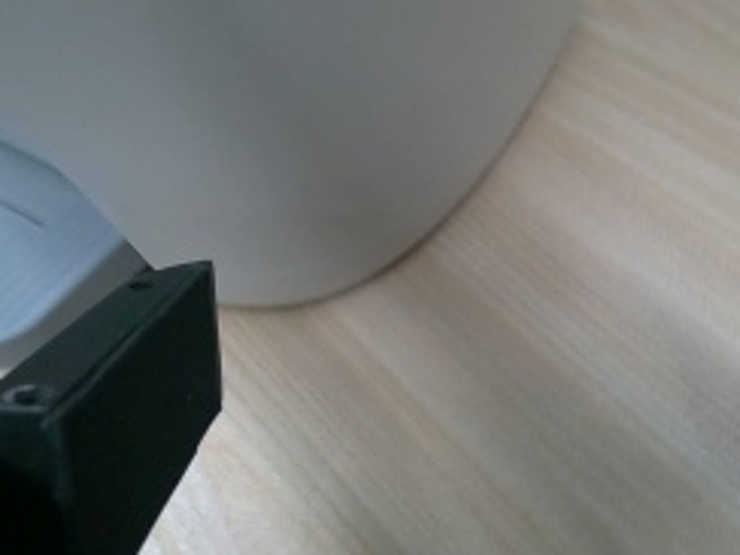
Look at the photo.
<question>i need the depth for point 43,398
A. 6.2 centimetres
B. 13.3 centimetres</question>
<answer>A.</answer>
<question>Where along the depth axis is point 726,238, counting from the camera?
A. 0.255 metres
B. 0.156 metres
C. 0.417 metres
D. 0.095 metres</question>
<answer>B.</answer>
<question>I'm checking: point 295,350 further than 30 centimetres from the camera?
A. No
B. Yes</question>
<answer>A.</answer>
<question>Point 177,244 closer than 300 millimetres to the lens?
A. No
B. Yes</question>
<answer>B.</answer>
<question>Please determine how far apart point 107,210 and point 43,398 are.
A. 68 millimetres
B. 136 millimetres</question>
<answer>A.</answer>
